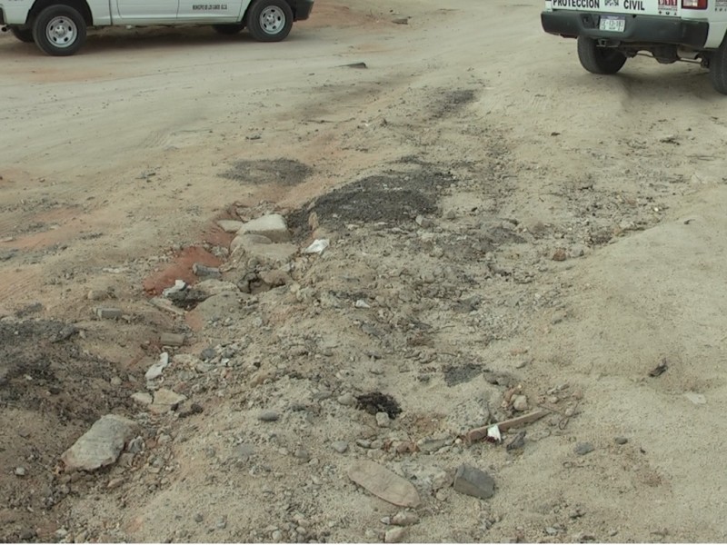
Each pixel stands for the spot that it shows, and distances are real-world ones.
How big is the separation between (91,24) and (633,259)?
10474mm

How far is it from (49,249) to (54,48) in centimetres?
832

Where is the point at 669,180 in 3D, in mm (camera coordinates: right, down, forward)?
(2520, -760, 8352)

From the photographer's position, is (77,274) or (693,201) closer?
(77,274)

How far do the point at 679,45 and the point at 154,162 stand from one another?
542cm

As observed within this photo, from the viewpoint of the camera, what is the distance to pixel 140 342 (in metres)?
5.63

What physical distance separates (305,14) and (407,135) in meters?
7.22

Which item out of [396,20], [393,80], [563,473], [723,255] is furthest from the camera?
[396,20]

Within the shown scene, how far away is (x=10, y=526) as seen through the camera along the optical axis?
4098 mm

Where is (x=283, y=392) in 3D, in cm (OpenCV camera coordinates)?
(-40, 59, 500)

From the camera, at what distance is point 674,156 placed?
29.4ft

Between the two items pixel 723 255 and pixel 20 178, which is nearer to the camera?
pixel 723 255

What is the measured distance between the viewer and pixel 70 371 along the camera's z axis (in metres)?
5.16

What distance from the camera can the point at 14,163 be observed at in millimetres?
8891

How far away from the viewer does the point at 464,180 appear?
8.29 metres

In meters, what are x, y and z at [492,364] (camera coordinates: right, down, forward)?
(0.69, 0.49, 5.38)

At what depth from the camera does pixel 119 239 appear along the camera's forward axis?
274 inches

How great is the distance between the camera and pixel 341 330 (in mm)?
5625

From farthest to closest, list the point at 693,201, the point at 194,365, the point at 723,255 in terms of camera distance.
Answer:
the point at 693,201, the point at 723,255, the point at 194,365

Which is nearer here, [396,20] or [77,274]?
[77,274]

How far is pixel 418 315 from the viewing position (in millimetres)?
5977

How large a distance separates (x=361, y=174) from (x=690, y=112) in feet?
13.0

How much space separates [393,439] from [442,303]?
155 cm
